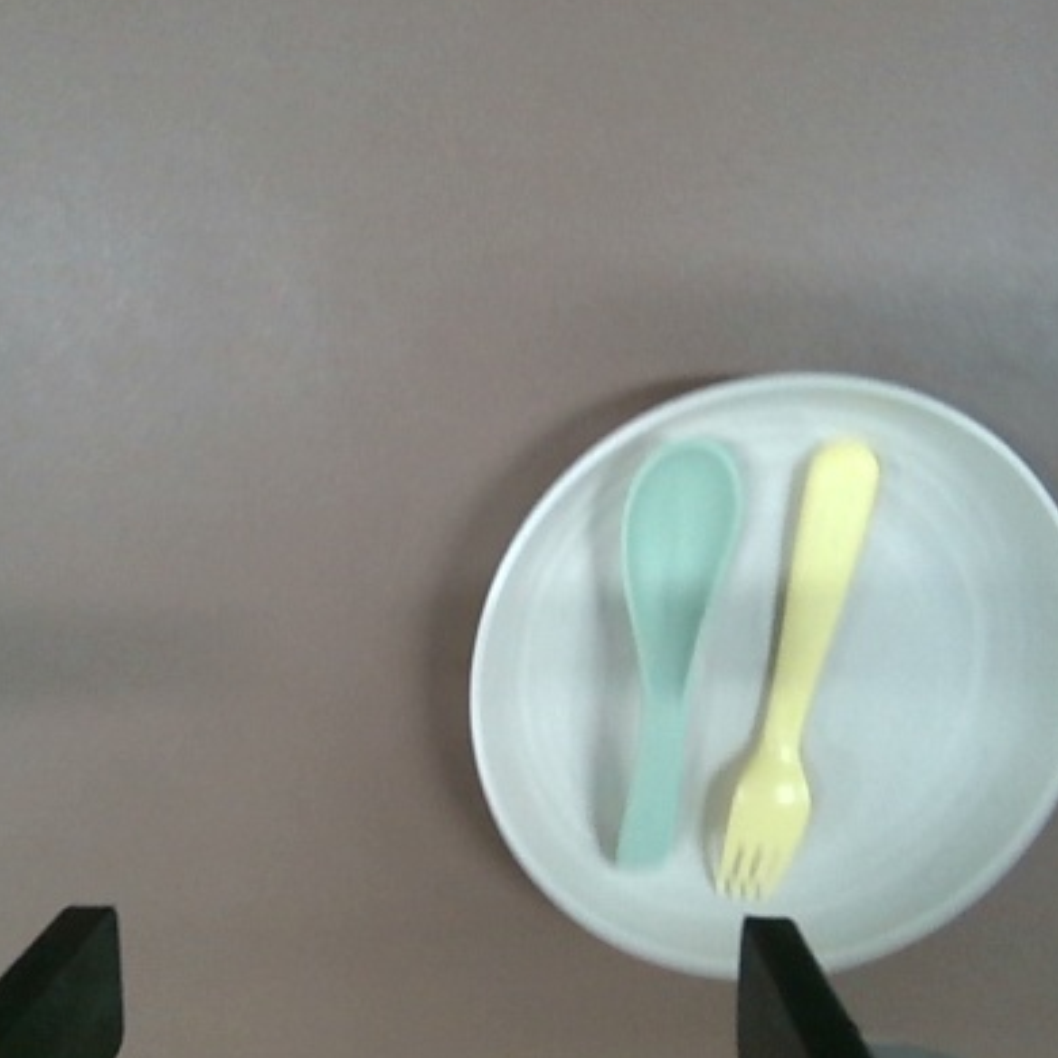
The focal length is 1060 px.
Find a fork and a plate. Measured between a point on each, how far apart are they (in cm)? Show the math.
Fork: pixel (807, 647), depth ≈ 34.6 cm
Plate: pixel (950, 674), depth ≈ 35.6 cm
Gap across the image ≈ 5.3 cm
Depth gap = 35.6 - 34.6 = 1.0 cm
Straight-line distance = √(gap across the image² + depth gap²) = √(5.3² + 1.0²) = 5.4 cm
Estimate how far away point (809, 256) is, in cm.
32.4
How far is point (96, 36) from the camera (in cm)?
29.9
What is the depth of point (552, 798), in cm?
35.4
